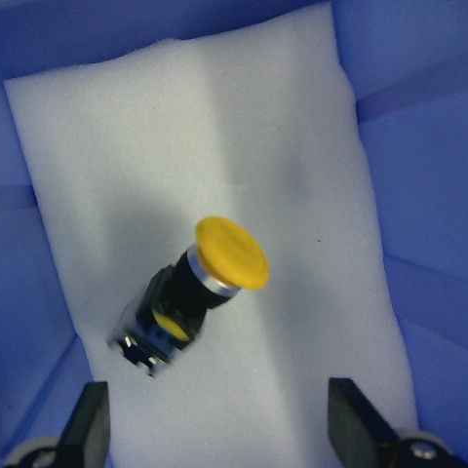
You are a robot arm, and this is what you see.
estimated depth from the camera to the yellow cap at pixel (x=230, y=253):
189 millimeters
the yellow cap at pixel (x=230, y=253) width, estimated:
35 millimeters
